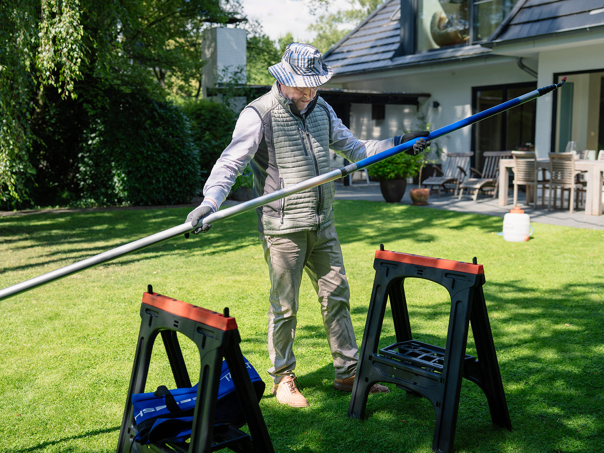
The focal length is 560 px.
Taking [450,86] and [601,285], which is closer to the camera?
[601,285]

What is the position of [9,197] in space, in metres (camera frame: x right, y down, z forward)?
(-6.04, -0.60, 11.51)

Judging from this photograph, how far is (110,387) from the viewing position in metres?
3.58

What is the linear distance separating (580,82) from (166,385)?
1208 centimetres

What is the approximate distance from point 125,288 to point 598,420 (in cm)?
448

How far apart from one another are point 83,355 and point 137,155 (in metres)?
8.71

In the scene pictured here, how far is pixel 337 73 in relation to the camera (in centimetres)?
1763

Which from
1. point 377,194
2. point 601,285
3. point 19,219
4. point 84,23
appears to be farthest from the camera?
point 377,194

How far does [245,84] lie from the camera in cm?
1461

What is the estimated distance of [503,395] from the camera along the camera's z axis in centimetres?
296

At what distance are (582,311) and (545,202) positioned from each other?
758 centimetres

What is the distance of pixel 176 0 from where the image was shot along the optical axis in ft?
58.4

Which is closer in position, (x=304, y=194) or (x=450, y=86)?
(x=304, y=194)

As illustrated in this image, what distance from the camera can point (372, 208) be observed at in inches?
445

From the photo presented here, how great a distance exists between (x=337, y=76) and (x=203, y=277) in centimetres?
1298

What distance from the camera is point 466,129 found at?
15306 mm

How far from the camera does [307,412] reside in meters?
3.23

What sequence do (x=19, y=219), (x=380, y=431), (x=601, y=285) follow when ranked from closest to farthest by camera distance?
(x=380, y=431), (x=601, y=285), (x=19, y=219)

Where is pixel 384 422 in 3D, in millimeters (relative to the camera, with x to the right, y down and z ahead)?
(456, 1092, 3107)

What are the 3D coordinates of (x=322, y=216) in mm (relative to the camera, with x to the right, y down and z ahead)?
(123, -57, 3288)

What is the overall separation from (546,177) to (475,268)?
33.2 ft

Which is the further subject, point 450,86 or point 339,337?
point 450,86

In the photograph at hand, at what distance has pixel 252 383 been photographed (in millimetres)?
2230
